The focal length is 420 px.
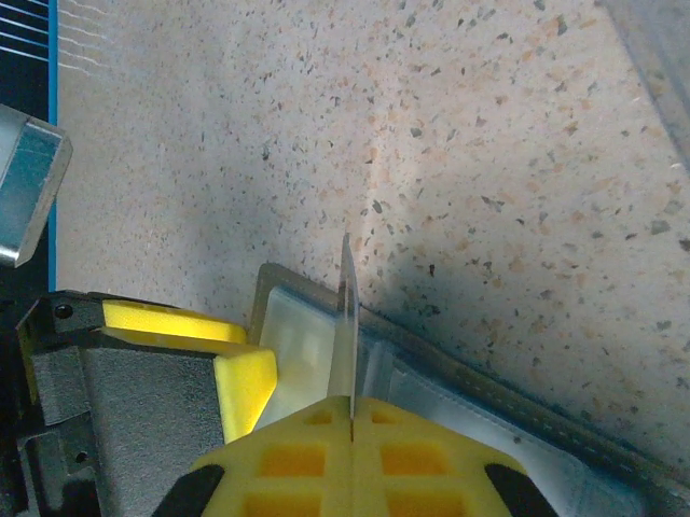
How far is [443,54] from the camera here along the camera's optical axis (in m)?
0.121

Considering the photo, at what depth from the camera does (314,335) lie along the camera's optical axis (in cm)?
16.2

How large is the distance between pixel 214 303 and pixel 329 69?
13.1cm

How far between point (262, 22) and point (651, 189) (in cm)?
17.1

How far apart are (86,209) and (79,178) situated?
0.150ft

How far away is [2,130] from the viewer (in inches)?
4.52

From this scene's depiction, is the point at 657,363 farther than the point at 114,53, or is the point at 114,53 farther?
the point at 114,53

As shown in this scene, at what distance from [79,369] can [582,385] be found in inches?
5.05

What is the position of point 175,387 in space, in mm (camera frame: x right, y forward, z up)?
(-50, 123, -36)

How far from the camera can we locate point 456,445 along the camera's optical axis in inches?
2.70

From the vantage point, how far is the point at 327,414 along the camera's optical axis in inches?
3.20

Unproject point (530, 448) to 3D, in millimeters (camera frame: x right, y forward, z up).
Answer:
(46, 104, -46)

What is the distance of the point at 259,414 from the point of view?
0.149 meters

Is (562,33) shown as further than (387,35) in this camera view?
No

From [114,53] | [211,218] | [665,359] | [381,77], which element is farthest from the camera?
[114,53]

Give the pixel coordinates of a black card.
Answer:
(347,324)

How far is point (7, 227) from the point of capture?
11.7 cm

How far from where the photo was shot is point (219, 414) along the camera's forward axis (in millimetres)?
130
